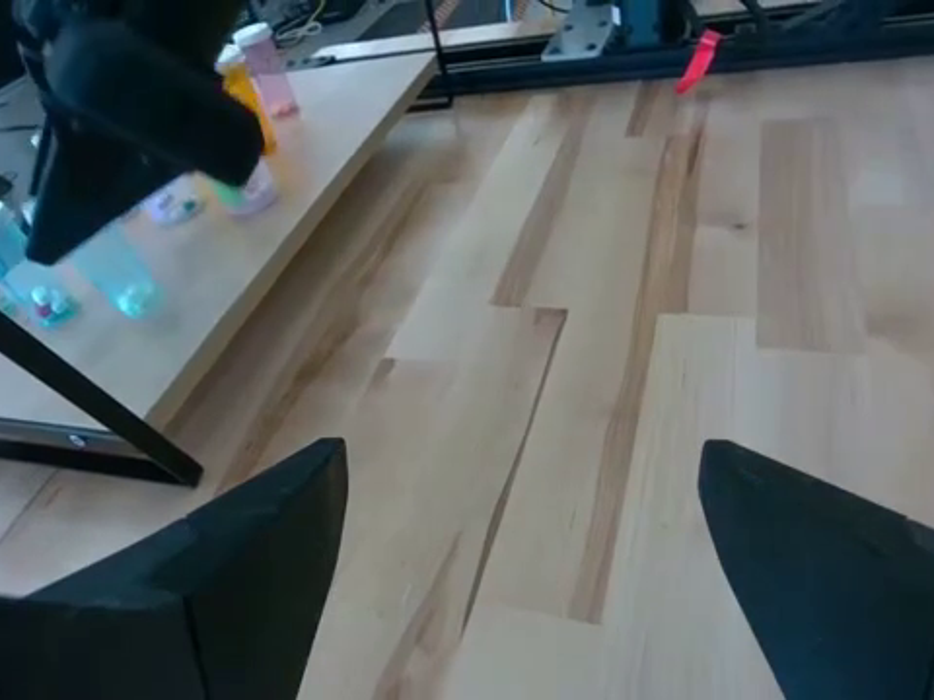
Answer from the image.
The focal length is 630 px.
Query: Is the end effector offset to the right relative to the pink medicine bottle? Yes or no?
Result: yes
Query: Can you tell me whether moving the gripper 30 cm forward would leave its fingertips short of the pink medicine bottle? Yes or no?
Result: yes
